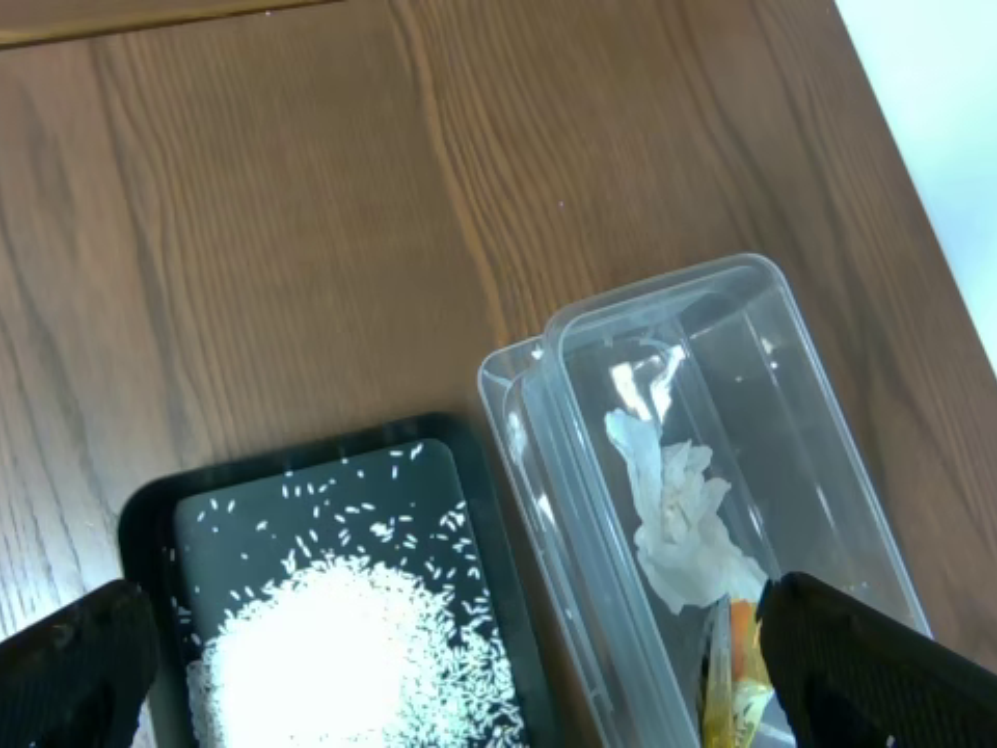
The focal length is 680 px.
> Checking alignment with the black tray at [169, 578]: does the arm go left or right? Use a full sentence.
The black tray at [169, 578] lies to the gripper's left.
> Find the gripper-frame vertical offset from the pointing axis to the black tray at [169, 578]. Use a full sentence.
The up/down move of the end effector in its own frame that lines it up with the black tray at [169, 578] is 18.4 cm down.
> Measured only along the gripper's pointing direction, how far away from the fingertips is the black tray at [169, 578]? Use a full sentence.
The approach-axis offset between the TCP and the black tray at [169, 578] is 20.4 cm.
